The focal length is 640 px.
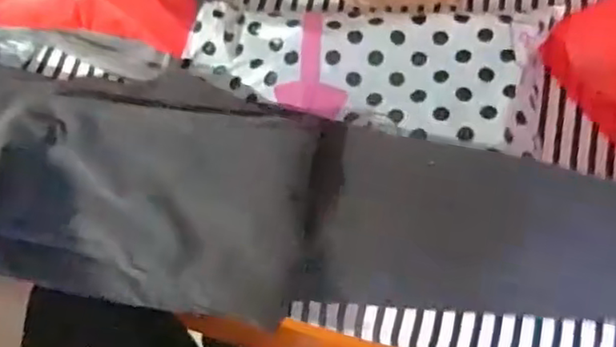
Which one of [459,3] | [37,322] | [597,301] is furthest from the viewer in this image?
[459,3]

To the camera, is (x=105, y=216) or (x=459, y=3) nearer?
(x=105, y=216)

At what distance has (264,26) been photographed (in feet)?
2.35

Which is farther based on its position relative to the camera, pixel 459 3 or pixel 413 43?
pixel 459 3

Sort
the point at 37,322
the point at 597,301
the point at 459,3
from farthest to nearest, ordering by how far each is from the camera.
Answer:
the point at 459,3, the point at 597,301, the point at 37,322

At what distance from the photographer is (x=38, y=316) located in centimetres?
60.4

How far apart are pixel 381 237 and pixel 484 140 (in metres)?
0.14

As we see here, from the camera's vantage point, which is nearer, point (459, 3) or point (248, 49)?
point (248, 49)

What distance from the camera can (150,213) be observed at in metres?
0.64

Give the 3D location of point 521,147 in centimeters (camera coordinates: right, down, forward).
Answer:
(21.0, -2.6, 65.0)

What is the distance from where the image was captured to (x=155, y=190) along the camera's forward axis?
2.093 ft

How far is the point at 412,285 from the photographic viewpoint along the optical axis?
670mm

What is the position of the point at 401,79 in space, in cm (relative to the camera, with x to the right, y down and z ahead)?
(9.9, -10.0, 68.7)

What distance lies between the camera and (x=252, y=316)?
63.8 cm

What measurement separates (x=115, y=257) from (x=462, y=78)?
0.40 m

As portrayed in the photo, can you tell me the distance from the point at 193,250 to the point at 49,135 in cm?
18.5

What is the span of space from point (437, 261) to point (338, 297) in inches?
4.26

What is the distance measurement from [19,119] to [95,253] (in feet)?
0.51

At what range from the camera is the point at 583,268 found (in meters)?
0.67

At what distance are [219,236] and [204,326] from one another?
0.289 ft

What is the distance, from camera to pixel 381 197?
660 mm

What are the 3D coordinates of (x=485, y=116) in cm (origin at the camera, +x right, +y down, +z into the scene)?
(17.7, -5.7, 65.3)

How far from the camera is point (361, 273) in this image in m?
0.67
